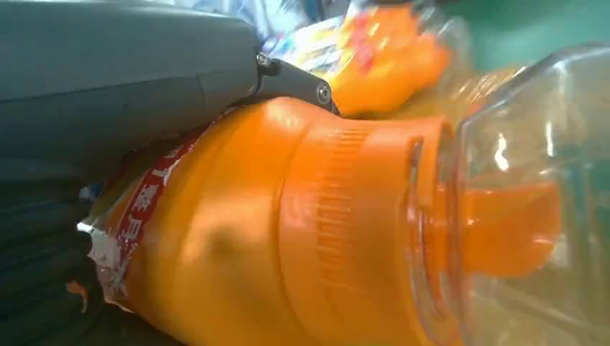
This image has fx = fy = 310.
Let me know the depth of the point at x=471, y=54.
a. 21.6cm b. 40.1cm
Answer:
b. 40.1cm
Let me know the depth of the point at x=467, y=34.
a. 22.8cm b. 90.2cm c. 45.4cm
Answer:
c. 45.4cm
Let me know the depth of the point at x=508, y=65.
a. 35.0cm b. 19.2cm c. 63.8cm d. 10.6cm
Answer:
a. 35.0cm
what's the real distance the point at x=471, y=54 to the point at x=508, y=65
a. 3.0cm b. 6.2cm c. 12.8cm d. 26.4cm
Answer:
b. 6.2cm
